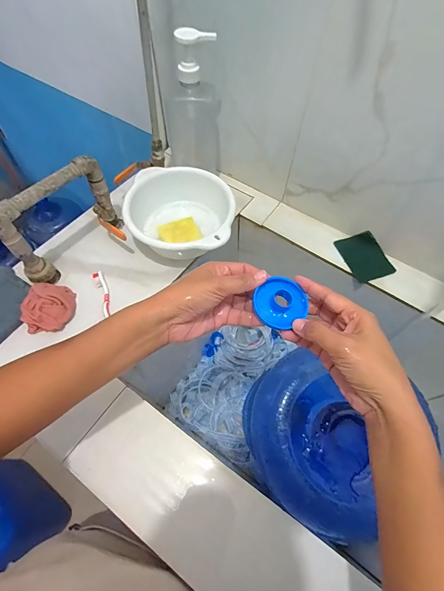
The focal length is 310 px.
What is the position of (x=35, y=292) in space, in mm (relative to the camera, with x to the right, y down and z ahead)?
(-309, -5, 509)

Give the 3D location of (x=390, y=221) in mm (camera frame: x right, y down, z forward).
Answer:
(307, -134, 557)

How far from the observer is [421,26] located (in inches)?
14.30

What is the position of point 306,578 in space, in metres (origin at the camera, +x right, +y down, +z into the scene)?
(0.103, 0.343, 0.371)

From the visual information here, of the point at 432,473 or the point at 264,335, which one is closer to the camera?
the point at 432,473

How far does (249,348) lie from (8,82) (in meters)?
1.39

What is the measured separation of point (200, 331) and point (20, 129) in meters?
1.65

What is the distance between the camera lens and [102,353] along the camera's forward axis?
11.16 inches

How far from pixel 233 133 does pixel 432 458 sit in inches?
24.74

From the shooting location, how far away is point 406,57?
0.39 metres

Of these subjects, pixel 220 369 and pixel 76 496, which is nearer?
pixel 220 369

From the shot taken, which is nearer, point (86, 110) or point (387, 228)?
point (387, 228)

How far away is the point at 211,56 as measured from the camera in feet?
1.80

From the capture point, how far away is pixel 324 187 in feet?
1.93

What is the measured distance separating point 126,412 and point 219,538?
0.21 m

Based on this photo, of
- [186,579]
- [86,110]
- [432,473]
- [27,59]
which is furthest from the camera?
[86,110]

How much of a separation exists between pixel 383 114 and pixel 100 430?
2.046 feet

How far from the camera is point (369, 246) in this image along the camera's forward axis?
61.3 centimetres

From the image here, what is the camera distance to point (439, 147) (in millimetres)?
438

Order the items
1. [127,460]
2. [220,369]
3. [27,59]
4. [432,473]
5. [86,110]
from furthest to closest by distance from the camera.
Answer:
[86,110]
[27,59]
[220,369]
[127,460]
[432,473]

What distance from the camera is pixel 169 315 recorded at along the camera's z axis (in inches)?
11.32

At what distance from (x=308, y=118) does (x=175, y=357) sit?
0.61 metres

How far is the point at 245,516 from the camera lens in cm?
39.7
